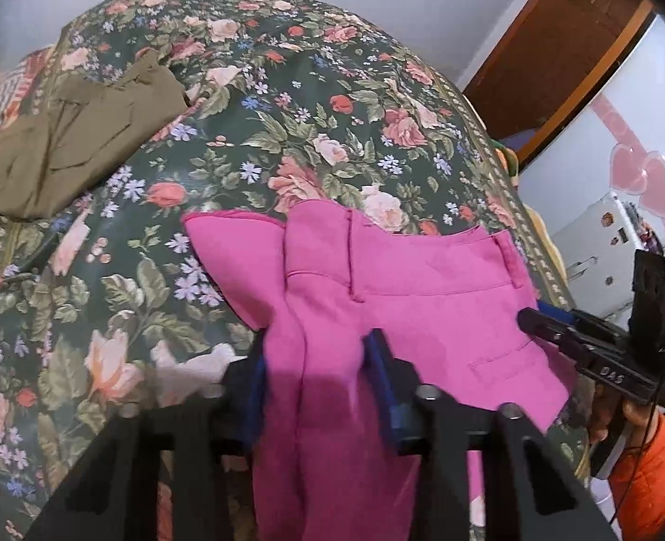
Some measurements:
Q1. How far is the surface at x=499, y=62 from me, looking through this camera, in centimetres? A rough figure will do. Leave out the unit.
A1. 143

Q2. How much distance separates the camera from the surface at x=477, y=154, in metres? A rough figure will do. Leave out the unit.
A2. 0.35

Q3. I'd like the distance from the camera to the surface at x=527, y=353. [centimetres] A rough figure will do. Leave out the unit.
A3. 17

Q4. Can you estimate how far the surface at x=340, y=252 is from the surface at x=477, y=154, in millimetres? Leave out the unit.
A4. 326

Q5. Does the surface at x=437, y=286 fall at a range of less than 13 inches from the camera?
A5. yes

